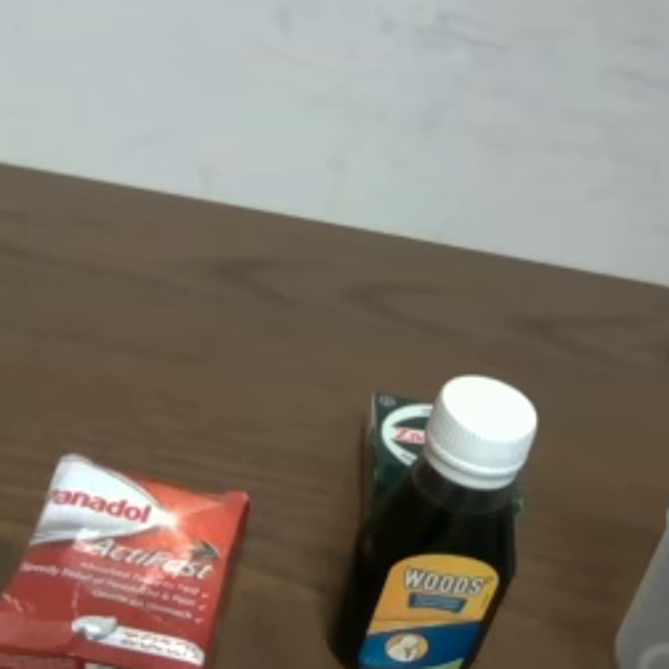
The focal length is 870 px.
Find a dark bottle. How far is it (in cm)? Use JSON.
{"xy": [436, 540], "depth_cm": 25.8}
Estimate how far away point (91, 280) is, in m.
0.48
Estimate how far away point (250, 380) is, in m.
0.43
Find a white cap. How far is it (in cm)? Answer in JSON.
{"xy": [481, 423], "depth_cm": 24.5}
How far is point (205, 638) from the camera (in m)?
0.25
